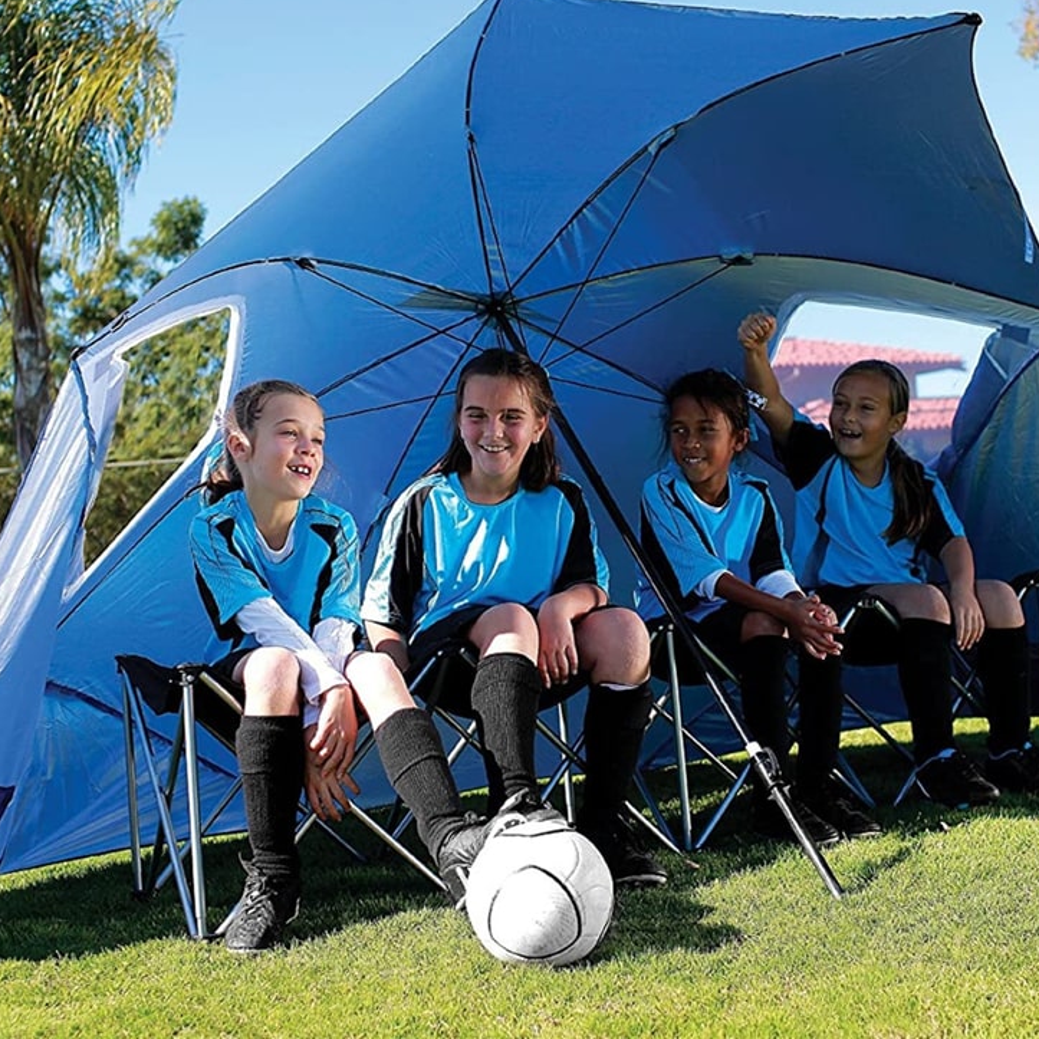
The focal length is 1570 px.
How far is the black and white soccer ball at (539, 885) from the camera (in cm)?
210.4
